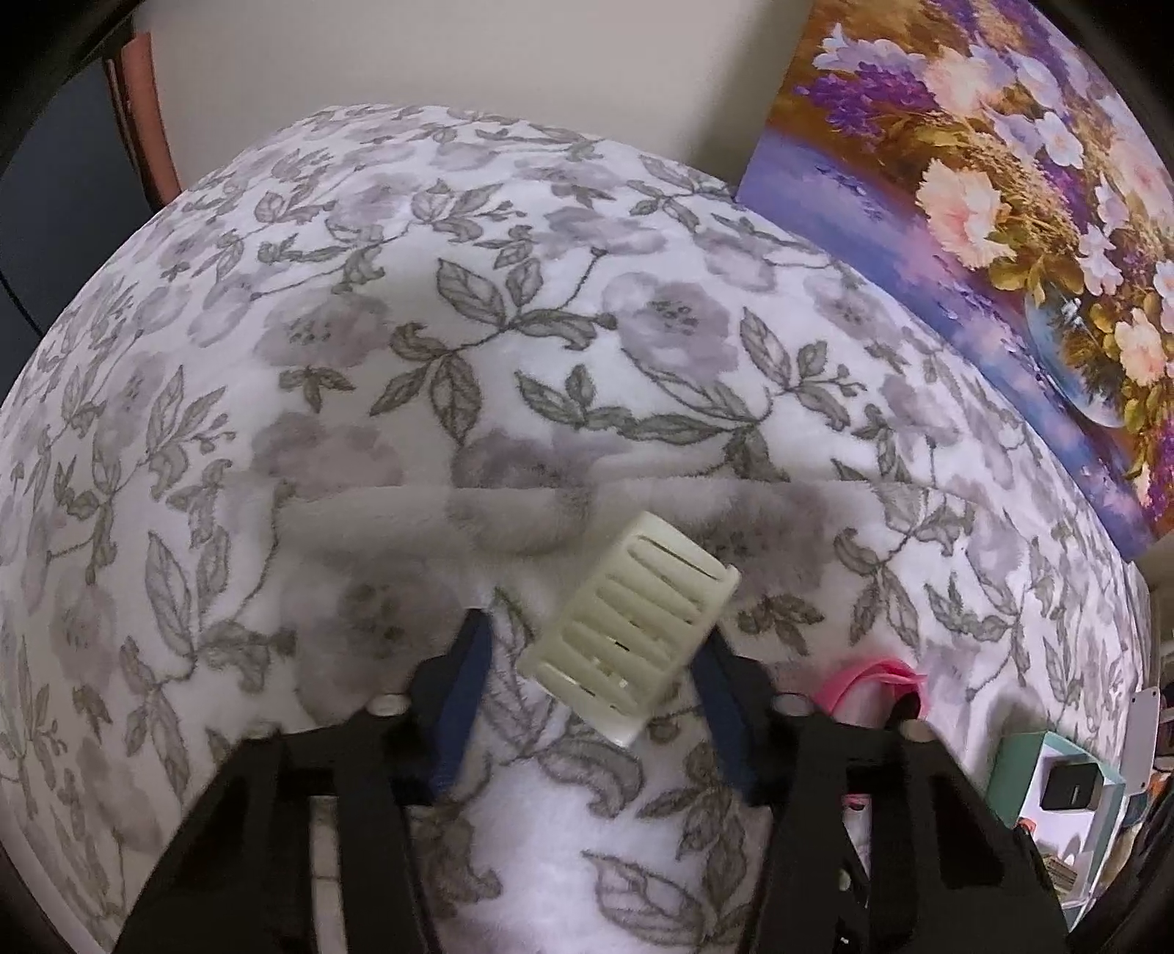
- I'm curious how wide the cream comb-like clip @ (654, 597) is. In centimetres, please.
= 3.1
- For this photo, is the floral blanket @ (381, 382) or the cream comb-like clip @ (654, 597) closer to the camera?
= cream comb-like clip
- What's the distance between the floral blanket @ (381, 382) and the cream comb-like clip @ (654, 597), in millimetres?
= 137
